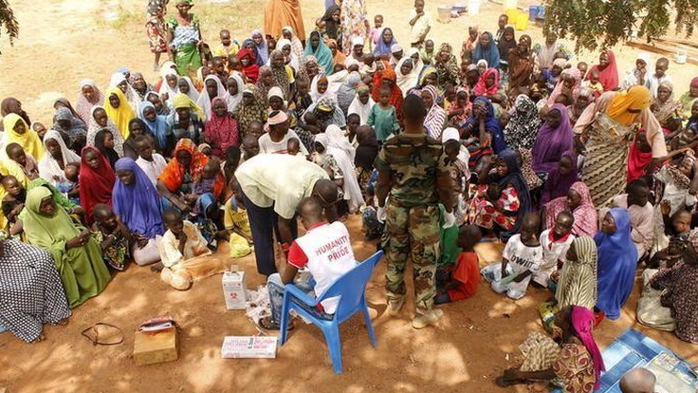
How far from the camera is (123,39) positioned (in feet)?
47.5

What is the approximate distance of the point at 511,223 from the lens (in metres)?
5.82

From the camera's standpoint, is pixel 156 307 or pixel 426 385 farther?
pixel 156 307

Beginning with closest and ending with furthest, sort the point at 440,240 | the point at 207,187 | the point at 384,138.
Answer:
the point at 440,240 < the point at 207,187 < the point at 384,138

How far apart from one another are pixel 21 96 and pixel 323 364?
32.5 feet

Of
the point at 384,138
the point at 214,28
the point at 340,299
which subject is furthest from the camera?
the point at 214,28

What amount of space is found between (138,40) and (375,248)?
11873 mm

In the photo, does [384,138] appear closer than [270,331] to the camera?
No

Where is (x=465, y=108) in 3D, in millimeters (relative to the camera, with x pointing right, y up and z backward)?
(1774, 1338, -7414)

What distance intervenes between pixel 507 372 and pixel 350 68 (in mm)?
6438

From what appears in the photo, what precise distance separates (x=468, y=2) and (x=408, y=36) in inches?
190

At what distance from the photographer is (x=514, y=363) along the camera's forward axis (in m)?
4.31

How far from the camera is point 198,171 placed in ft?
20.6

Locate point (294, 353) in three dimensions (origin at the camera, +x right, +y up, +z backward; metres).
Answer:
(-0.50, -1.43, -4.44)

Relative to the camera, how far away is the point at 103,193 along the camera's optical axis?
6001 millimetres

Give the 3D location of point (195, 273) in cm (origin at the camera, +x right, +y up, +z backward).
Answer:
(-173, -87, -550)

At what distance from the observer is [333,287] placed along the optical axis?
3657 millimetres

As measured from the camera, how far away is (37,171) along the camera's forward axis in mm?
6498

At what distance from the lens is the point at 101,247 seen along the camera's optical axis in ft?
18.1

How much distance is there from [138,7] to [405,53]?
10.9 meters

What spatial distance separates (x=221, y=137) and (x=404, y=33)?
9.74 metres

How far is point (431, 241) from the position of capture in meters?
4.27

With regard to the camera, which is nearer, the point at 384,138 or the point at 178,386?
the point at 178,386
